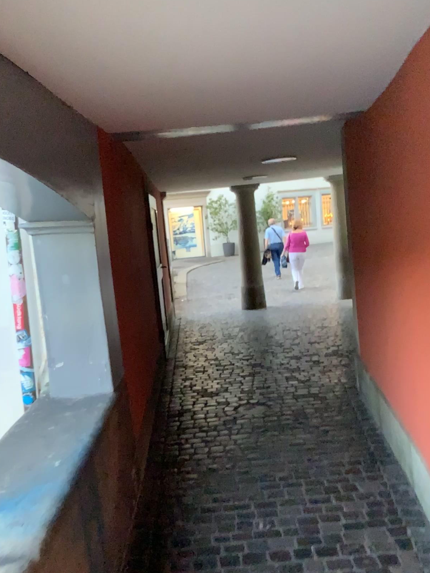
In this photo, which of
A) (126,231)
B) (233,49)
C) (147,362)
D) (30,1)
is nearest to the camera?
(30,1)

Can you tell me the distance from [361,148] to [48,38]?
7.52ft

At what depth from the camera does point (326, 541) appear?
8.10 ft

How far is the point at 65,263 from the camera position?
8.85 feet

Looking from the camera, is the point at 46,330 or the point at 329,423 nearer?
the point at 46,330

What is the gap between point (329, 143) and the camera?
4017 mm

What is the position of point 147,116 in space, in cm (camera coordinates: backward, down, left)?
(-278, -83, 33)

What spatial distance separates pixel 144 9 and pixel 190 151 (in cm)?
290

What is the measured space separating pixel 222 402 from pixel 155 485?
4.97 ft

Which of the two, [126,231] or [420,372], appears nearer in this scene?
[420,372]

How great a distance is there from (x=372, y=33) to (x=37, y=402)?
2.18m

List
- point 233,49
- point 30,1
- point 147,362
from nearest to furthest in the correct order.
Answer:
point 30,1 < point 233,49 < point 147,362

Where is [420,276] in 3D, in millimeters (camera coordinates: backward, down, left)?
(-2394, -40, -854)

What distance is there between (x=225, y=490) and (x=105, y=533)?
956 mm

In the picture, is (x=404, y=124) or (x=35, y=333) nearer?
(x=404, y=124)

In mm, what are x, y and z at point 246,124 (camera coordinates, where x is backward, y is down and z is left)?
(-3246, -914, -178)

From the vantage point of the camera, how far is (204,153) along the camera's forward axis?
441cm

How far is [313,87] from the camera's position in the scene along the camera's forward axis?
8.03 feet

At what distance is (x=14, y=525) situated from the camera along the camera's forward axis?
154 centimetres

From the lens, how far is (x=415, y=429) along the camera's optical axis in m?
2.69

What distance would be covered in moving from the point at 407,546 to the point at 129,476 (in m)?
1.35

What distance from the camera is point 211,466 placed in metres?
3.35

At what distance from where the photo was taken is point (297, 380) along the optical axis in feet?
16.3
